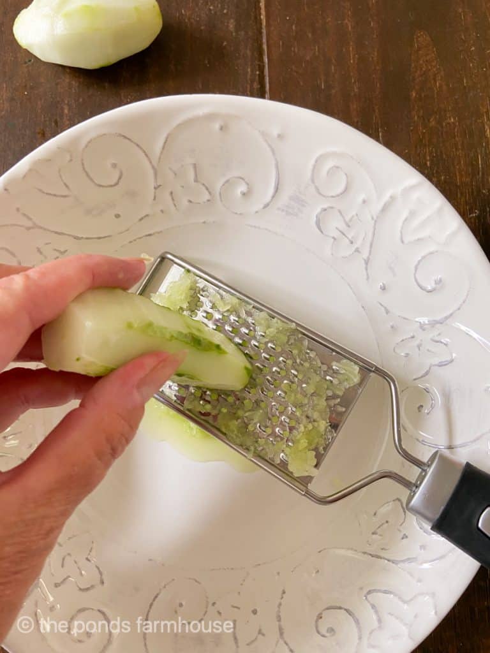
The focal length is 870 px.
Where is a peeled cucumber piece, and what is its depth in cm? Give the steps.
Location: (136, 335)
Edge pixels: (46, 325), (247, 360)
Size in the image = √((247 - 46)² + (360 - 325)²) = 204 px
Actual size ≈ 7.7 cm
Depth = focal length · actual size / size in the image = 870 · 7.7 / 204 = 32.8 cm
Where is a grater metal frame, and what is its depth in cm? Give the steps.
Location: (319, 342)
Edge pixels: (152, 265), (413, 490)
Size in the image = √((413 - 152)² + (490 - 265)²) = 345 px
Actual size ≈ 15.5 cm
Depth = focal length · actual size / size in the image = 870 · 15.5 / 345 = 39.1 cm
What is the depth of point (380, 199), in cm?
39.4
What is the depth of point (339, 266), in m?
0.408
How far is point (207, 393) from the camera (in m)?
0.394
